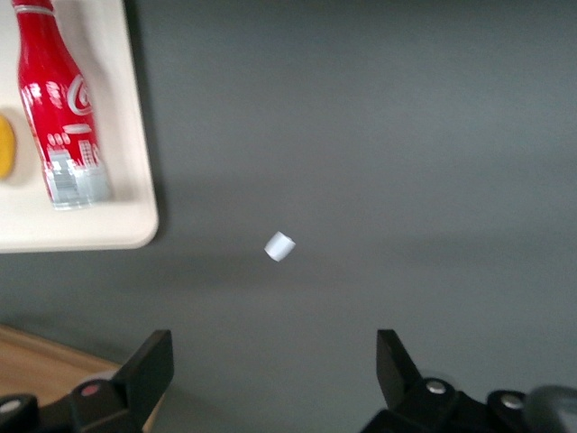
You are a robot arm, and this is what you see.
### How much greater is the camera distance to the point at (351,366) than to the point at (443,62)?
about 9.8 cm

### how far away is the point at (130,307) from the camera in this shot
about 40.4 cm

### Quick sanity check: the point at (560,155) more than 50 cm out from the camera? Yes or no?
no

### is the point at (385,351) behind the point at (239,282) depth-wise
Yes or no?
no

### How far is the point at (351,366) located from the point at (239,282)?
about 17.5 cm

